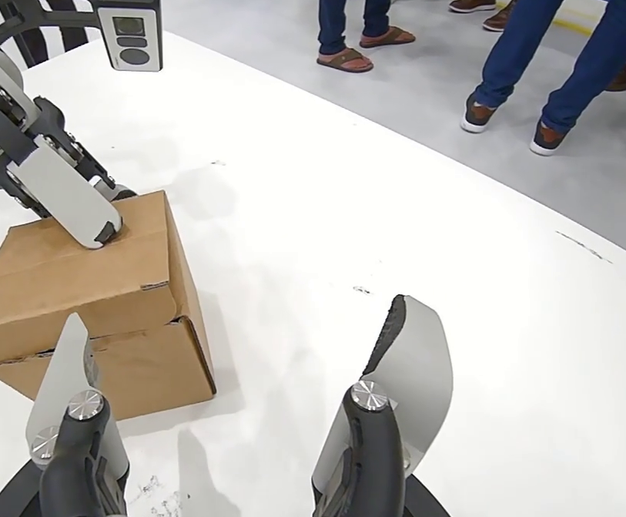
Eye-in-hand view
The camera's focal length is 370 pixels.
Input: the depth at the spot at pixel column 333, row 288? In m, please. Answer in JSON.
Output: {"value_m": 0.245}
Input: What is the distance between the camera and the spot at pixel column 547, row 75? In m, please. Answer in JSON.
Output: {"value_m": 1.842}
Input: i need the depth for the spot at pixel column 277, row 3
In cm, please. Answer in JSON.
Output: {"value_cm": 244.2}
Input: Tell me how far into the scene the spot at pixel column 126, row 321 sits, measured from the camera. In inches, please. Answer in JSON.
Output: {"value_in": 5.4}
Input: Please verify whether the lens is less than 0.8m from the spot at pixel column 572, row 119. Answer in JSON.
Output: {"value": false}
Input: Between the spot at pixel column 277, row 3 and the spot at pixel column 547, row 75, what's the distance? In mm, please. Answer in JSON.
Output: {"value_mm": 1580}
